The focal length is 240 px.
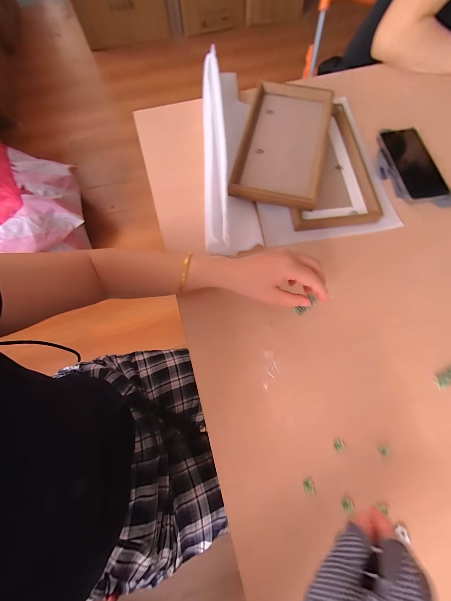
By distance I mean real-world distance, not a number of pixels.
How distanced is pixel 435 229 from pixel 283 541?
1.663 ft

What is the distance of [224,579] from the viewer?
2.716 ft

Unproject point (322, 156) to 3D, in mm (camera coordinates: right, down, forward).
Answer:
(176, -261, 428)

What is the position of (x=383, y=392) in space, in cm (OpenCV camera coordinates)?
(22.4, 13.0, 33.6)

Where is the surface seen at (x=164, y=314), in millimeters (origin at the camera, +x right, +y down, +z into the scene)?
(-289, 66, 1114)

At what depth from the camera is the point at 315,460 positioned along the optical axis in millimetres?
307

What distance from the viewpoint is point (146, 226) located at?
1.194m

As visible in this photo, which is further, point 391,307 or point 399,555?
point 391,307

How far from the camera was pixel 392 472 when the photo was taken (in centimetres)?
30.7

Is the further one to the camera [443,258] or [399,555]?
[443,258]

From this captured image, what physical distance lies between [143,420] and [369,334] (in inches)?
15.63

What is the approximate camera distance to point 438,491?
11.87 inches

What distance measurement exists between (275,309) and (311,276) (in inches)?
3.24

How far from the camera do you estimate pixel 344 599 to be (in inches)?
7.19

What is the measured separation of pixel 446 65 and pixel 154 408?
3.007 feet

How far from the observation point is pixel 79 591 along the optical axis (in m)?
0.280

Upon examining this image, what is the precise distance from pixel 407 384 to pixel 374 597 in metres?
0.247

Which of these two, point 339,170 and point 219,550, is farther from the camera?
point 219,550

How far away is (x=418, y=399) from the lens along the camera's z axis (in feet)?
1.103

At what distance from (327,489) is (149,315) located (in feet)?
3.159

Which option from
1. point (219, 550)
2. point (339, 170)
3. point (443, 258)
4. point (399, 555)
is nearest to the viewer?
point (399, 555)

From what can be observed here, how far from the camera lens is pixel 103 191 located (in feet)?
4.207

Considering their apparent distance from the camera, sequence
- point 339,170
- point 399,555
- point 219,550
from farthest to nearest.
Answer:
point 219,550 → point 339,170 → point 399,555
